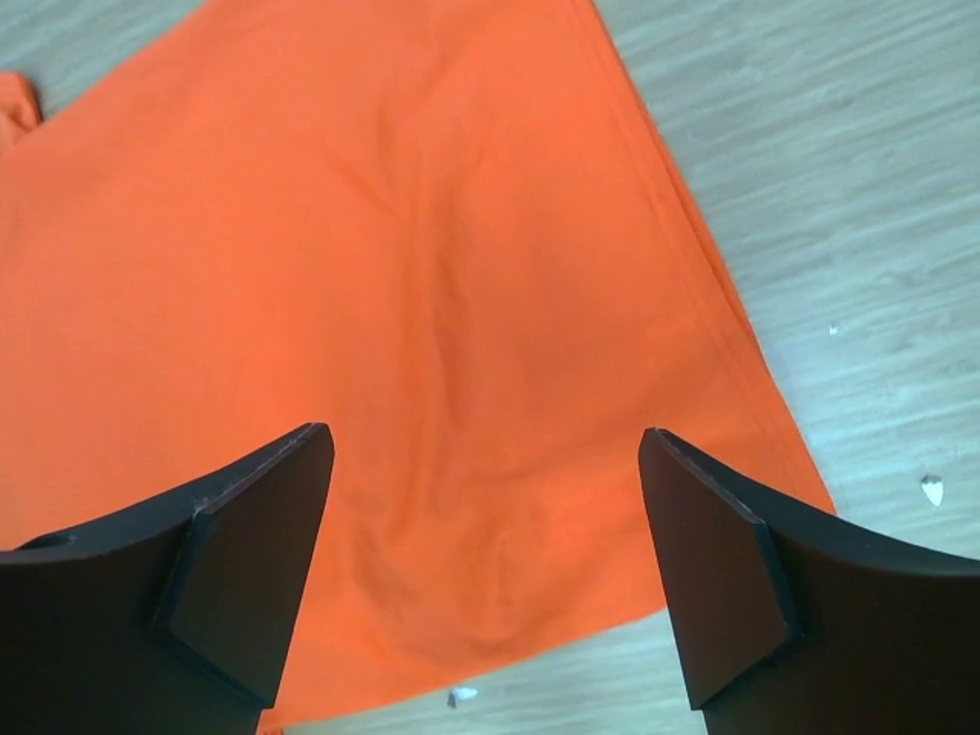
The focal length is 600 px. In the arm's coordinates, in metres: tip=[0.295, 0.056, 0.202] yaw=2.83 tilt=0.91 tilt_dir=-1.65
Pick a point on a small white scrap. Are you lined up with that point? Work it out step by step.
Small white scrap: pixel (930, 483)
Spot straight below the gripper: (582, 402)
Error right in the image ≈ 0.169 m
Error up in the image ≈ -0.036 m
Image right, in the arm's axes = (cos(yaw), sin(yaw)) = (cos(2.83), sin(2.83)) = (-0.952, 0.307)
Image up, in the arm's axes = (-sin(yaw), cos(yaw)) = (-0.307, -0.952)
Move = error right × image right + error up × image up = 0.169 × (-0.952, 0.307) + (-0.036) × (-0.307, -0.952) = (-0.150, 0.086) m
New position = tip + move = (0.295, 0.056) + (-0.150, 0.086) = (0.145, 0.142) m
Length of the move = √((-0.150)² + 0.086²) = 0.173 m
Lined up (within 0.02 m)? 0.173 ≥ 0.02, so no
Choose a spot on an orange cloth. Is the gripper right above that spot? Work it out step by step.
Orange cloth: pixel (403, 222)
Spot straight below the gripper: (582, 402)
Error right in the image ≈ -0.105 m
Error up in the image ≈ 0.103 m
Image right, in the arm's axes = (cos(yaw), sin(yaw)) = (cos(2.83), sin(2.83)) = (-0.952, 0.307)
Image up, in the arm's axes = (-sin(yaw), cos(yaw)) = (-0.307, -0.952)
Move = error right × image right + error up × image up = -0.105 × (-0.952, 0.307) + 0.103 × (-0.307, -0.952) = (0.068, -0.130) m
New position = tip + move = (0.295, 0.056) + (0.068, -0.130) = (0.363, -0.074) m
Length of the move = √(0.068² + (-0.130)²) = 0.147 m
Lined up (within 0.02 m)? 0.147 ≥ 0.02, so no
